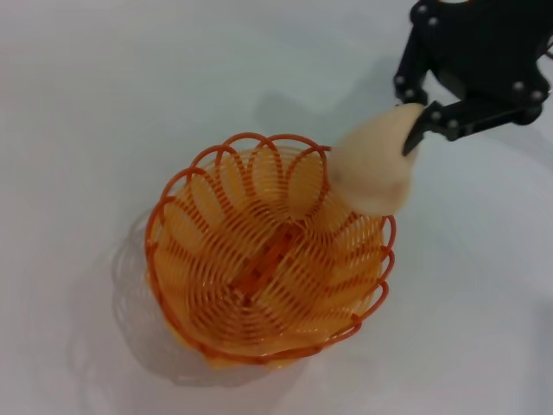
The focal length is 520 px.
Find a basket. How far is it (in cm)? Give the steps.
Pixel: (268, 272)
Edges: (186, 169), (342, 340)
Span in the image = sqrt((342 - 186)**2 + (340 - 169)**2) = 231 px
Physical span ~ 13.2 cm
Distance = focal length * physical span / span in the image = 520 * 13.2 / 231 = 29.7 cm
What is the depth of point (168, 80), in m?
0.434
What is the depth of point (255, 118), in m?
0.440
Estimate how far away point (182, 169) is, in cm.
37.7
